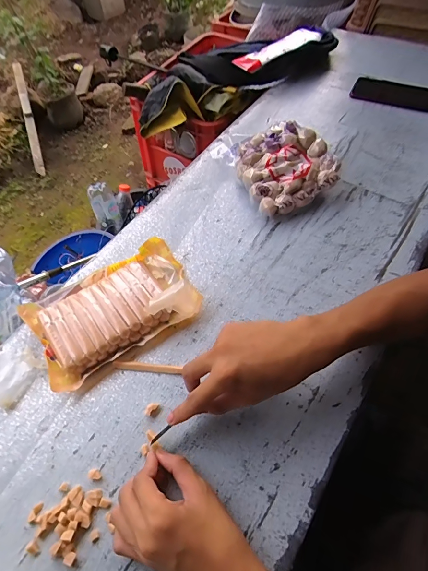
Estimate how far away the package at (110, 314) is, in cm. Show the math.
Edges: (48, 373), (201, 295)
Actual span ≈ 22.8 cm
Span in the image = √((201 − 48)² + (373 − 295)²) = 172 px
Focal length ≈ 330 px
Distance = focal length × actual span / span in the image = 330 × 22.8 / 172 = 43.7 cm
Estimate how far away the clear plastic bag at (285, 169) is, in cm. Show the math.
Edges: (244, 187), (327, 145)
Actual span ≈ 15.7 cm
Span in the image = √((327 − 244)² + (187 − 145)²) = 93 px
Distance = focal length × actual span / span in the image = 330 × 15.7 / 93 = 55.7 cm
